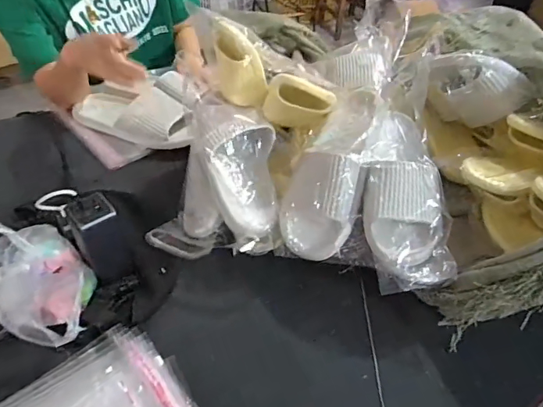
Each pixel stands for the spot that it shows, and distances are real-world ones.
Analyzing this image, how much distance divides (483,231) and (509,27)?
40.5 cm

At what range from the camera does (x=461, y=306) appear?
0.56 m

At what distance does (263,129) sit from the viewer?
70.1cm

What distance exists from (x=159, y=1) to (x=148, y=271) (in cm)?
76.1

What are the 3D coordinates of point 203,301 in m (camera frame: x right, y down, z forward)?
(-0.091, 0.135, 0.639)

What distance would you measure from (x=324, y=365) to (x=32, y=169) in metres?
0.63

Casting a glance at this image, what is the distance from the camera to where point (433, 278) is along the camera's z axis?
0.58 metres

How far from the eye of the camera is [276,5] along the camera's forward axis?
2.73 metres

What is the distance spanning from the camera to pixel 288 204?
0.63 m

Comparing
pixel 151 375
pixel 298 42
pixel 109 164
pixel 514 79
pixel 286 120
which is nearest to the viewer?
pixel 151 375

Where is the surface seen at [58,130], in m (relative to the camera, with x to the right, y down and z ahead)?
(-0.416, -0.144, 0.940)

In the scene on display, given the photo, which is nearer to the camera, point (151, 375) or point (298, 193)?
point (151, 375)

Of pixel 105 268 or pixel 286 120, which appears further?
pixel 286 120

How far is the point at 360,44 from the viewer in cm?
89.2

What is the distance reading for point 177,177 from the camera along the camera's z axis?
2.556 feet

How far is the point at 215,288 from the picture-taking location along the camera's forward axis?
25.33 inches

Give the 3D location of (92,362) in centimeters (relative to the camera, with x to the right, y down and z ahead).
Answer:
(-20.5, 18.4, 55.4)

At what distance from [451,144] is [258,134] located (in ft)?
1.21

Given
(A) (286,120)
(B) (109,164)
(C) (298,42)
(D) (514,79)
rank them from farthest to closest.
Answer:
(C) (298,42), (B) (109,164), (A) (286,120), (D) (514,79)

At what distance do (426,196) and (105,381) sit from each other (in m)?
0.45

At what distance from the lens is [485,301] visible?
1.754 feet

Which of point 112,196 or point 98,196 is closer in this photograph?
point 98,196

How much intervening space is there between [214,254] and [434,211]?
0.31m
